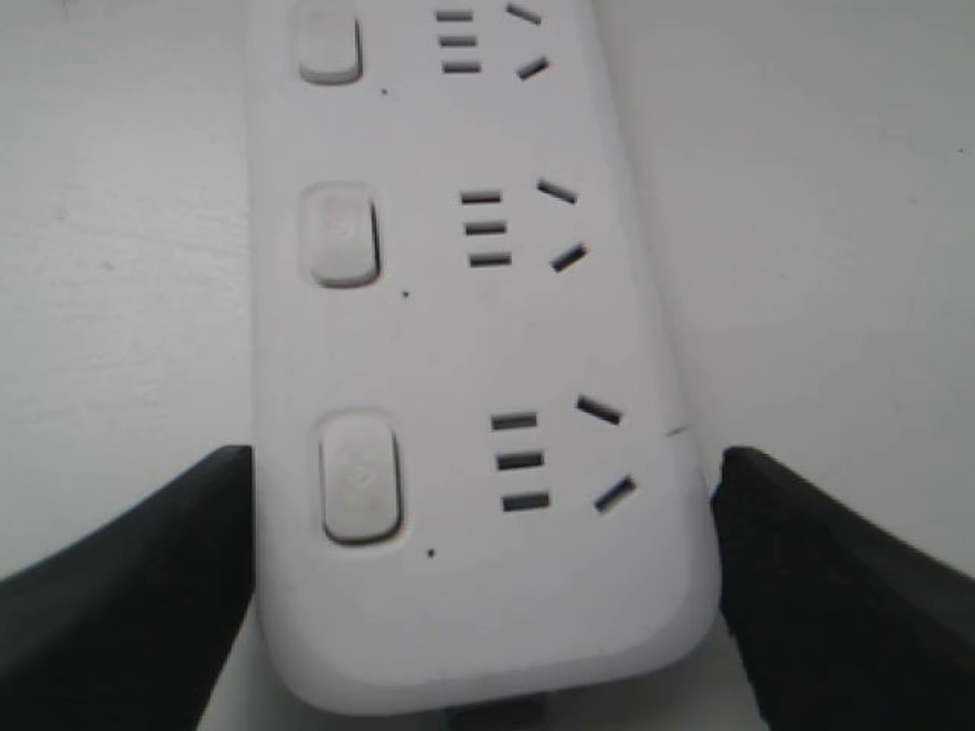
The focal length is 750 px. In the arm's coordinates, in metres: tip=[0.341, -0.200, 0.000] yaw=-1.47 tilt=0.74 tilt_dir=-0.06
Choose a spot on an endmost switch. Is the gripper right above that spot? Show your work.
Endmost switch: at (357, 442)
Going straight down, the gripper lands at: (495, 531)
Offset right in the image ≈ -0.022 m
Offset up in the image ≈ 0.011 m
Image right, in the arm's axes = (cos(yaw), sin(yaw)) = (cos(-1.47), sin(-1.47)) = (0.101, -0.995)
Image up, in the arm's axes = (-sin(yaw), cos(yaw)) = (0.995, 0.101)
Move = offset right × image right + offset up × image up = -0.022 × (0.101, -0.995) + 0.011 × (0.995, 0.101) = (0.009, 0.023) m
Target = tip + move = (0.341, -0.200) + (0.009, 0.023) = (0.350, -0.177) m
Distance to move = √(0.009² + 0.023²) = 0.025 m
Lined up (within 0.02 m)? 0.025 ≥ 0.02, so no
